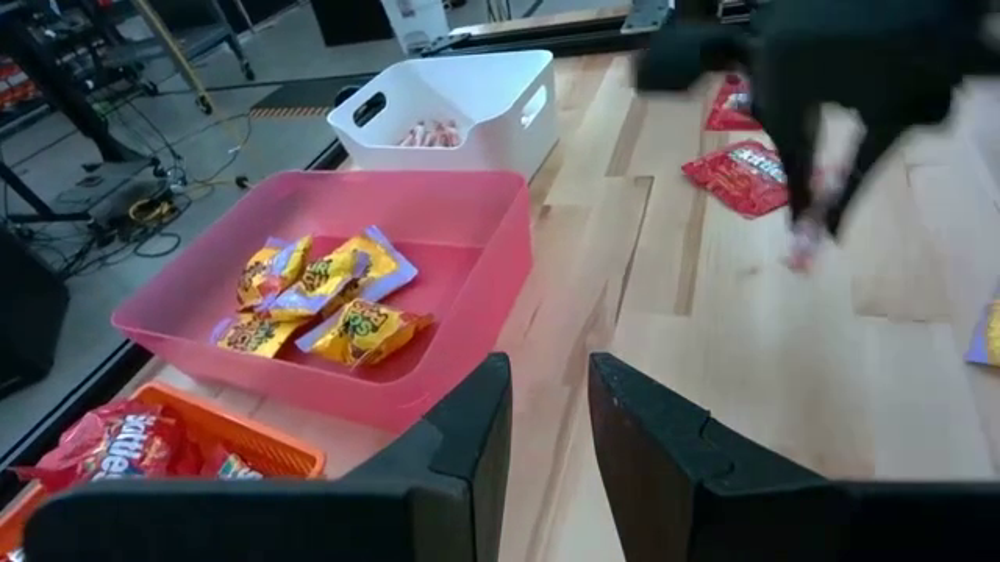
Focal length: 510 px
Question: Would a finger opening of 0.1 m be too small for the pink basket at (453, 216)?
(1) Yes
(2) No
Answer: 1

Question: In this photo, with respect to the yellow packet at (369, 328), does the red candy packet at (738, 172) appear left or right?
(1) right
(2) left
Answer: 1

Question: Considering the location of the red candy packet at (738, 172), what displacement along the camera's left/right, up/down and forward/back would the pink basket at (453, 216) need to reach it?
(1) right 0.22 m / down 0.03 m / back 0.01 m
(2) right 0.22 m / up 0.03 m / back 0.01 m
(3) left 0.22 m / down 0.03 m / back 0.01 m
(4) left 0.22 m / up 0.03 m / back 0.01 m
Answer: 2

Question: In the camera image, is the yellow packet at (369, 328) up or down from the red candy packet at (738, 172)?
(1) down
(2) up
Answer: 1

